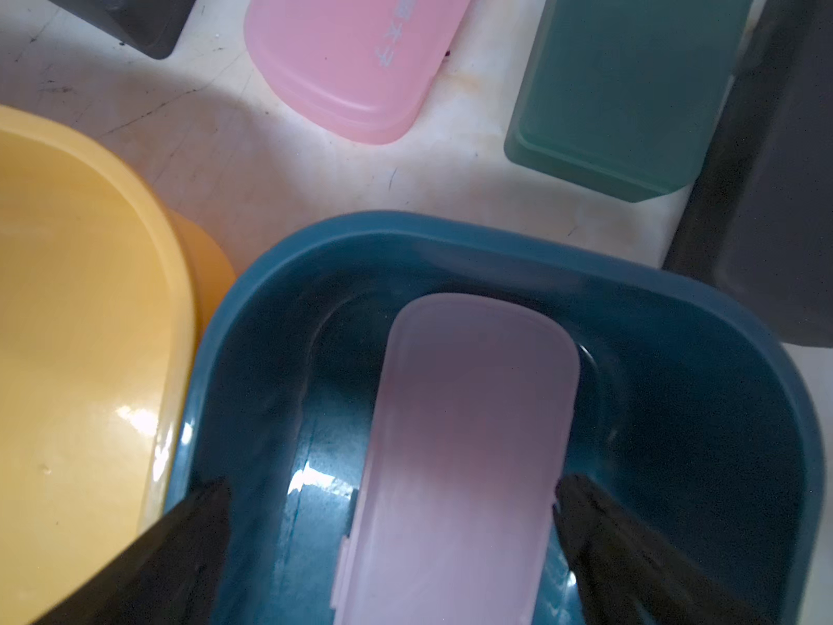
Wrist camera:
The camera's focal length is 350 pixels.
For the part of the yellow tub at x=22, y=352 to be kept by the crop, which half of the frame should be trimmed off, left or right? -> Right.
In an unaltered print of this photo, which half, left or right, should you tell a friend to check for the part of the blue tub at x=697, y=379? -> Right.
